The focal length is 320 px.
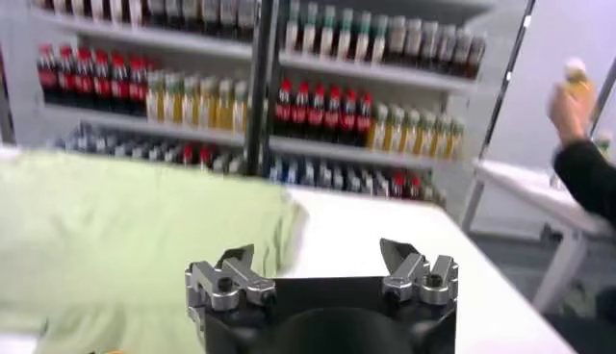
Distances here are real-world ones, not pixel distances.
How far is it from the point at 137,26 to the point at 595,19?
230.9 cm

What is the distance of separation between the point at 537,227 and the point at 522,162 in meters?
0.53

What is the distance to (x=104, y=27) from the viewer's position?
110.5 cm

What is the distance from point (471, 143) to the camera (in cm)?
145.7

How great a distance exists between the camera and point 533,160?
208.1 centimetres

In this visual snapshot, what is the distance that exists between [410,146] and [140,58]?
1120 mm

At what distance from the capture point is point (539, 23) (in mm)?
1728

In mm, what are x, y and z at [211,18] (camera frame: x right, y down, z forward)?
(-365, -589, 1155)

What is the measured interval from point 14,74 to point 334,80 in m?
1.33

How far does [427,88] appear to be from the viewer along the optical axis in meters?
1.36

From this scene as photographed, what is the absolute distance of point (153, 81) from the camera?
46.33 inches

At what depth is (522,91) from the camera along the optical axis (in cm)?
185.2

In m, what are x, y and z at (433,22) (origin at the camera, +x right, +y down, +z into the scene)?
(0.478, -0.619, 1.242)

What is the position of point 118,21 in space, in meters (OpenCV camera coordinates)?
(-0.690, -0.569, 1.133)

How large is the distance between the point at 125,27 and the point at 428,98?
1208mm

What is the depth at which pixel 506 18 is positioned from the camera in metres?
1.33

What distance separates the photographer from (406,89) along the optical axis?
1.35 m

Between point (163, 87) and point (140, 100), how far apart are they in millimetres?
111
